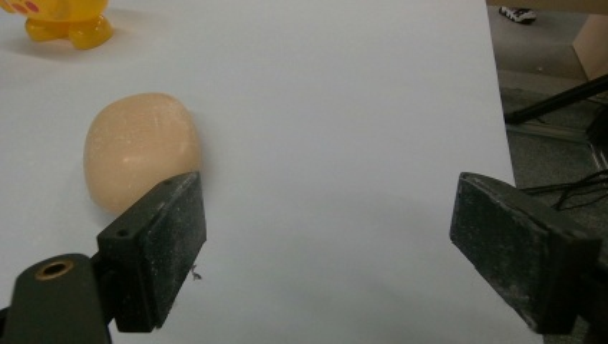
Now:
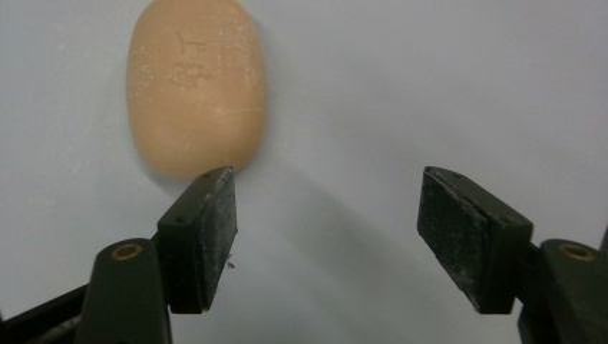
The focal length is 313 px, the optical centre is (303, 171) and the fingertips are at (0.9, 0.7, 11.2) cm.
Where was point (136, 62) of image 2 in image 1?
[91, 138]
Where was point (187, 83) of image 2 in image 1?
[131, 138]
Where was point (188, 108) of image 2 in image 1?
[133, 150]
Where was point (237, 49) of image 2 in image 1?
[169, 112]
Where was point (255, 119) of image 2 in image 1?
[192, 150]
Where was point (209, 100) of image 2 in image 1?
[150, 143]
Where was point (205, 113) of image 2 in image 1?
[148, 151]
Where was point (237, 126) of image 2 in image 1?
[176, 154]
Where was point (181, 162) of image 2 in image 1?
[130, 191]
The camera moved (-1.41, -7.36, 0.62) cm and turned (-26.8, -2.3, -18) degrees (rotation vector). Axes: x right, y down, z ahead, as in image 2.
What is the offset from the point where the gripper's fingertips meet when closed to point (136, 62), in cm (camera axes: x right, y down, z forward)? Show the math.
Match in image 1: (91, 138)
Lens distortion: small
Without the rotation = (91, 138) rotated by (26.8, 2.3, 18) degrees = (111, -108)
Parallax in y = -108 - 62 = -170 px
Pixels from centre = -108 - 171 = -279 px
Depth = (focal length * move down - pixels from centre * move ahead) / parallax = (313 * (-7.36) - (-279) * 0.62) / (-170) = (-2303.68 - (-172.98)) / (-170) = -2130.7 / (-170) = 12.5 cm
Right of the camera = (x - centre x) * depth / focal length = (136 - 303) * 12.5 / 313 = -6.7 cm
Down from the camera = (y - centre y) * depth / focal length = (62 - 171) * 12.5 / 313 = -4.4 cm
From the fingertips = (right, down, depth) - fingertips = (-6.7, -4.4, 12.5) - (0.9, 0.7, 11.2) = (-7.6, -5.1, 1.3) cm
Is that point where the fingertips would close? no
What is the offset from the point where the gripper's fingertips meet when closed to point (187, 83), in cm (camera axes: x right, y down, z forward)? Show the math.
Match in image 1: (131, 138)
Lens distortion: small
Without the rotation = (131, 138) rotated by (26.8, 2.3, 18) degrees = (158, -92)
Parallax in y = -92 - 83 = -175 px
Pixels from centre = -92 - 171 = -263 px
Depth = (focal length * move down - pixels from centre * move ahead) / parallax = (313 * (-7.36) - (-263) * 0.62) / (-175) = (-2303.68 - (-163.06)) / (-175) = -2140.62 / (-175) = 12.2 cm
Right of the camera = (x - centre x) * depth / focal length = (187 - 303) * 12.2 / 313 = -4.5 cm
Down from the camera = (y - centre y) * depth / focal length = (83 - 171) * 12.2 / 313 = -3.4 cm
From the fingertips = (right, down, depth) - fingertips = (-4.5, -3.4, 12.2) - (0.9, 0.7, 11.2) = (-5.4, -4.1, 1.0) cm
Is that point where the fingertips would close? no
